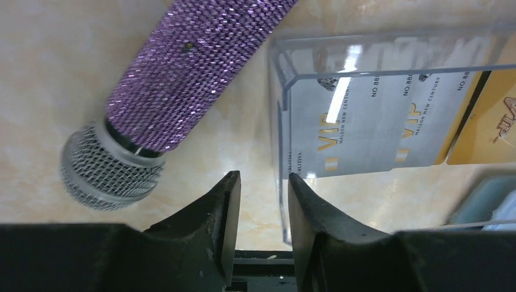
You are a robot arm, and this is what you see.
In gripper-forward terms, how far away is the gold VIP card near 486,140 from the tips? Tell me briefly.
33 mm in the pointing direction.

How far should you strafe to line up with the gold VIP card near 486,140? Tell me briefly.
149 mm right, approximately.

